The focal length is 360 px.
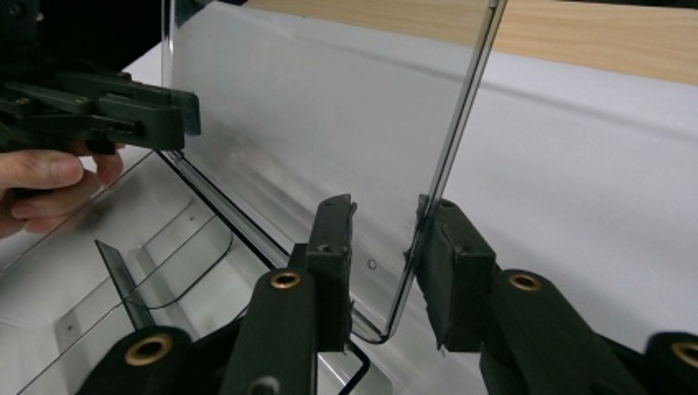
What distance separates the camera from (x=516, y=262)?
0.484 ft

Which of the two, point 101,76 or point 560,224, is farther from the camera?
point 101,76

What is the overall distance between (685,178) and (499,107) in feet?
0.289

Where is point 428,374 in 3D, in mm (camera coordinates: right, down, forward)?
(30, 66, 133)

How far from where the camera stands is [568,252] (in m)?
0.143

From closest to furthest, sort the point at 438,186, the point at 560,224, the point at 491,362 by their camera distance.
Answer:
1. the point at 491,362
2. the point at 438,186
3. the point at 560,224

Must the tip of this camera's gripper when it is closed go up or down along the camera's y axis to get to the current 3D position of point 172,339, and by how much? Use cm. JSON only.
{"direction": "down", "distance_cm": 1.7}

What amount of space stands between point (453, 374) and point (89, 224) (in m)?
0.274

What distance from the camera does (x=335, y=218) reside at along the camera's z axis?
0.088 metres

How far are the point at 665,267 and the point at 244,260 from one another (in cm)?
18.4

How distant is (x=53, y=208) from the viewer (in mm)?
224

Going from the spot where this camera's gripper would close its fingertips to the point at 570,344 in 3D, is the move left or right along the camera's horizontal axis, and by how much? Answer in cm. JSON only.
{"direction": "right", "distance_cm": 2.4}

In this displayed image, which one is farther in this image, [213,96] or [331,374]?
[213,96]

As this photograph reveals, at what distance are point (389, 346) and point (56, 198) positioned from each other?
0.223 meters

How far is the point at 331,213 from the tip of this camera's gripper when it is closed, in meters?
0.025

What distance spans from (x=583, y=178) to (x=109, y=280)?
0.270m

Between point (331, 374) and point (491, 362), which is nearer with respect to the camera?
point (491, 362)

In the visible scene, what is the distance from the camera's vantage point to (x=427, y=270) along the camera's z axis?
89mm

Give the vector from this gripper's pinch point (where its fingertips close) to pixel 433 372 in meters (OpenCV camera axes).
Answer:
(0.023, 0.059, 0.021)

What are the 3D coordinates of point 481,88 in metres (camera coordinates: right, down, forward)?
(0.081, -0.066, 0.217)

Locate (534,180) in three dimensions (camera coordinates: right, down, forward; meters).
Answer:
(0.087, -0.008, 0.168)

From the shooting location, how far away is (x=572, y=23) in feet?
0.845

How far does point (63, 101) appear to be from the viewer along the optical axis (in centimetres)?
17.5

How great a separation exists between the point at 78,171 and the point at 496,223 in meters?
0.221

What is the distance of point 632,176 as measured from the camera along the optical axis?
0.502 ft

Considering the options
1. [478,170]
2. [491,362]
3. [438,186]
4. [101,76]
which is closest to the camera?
[491,362]

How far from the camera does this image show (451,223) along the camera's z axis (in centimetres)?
8.5
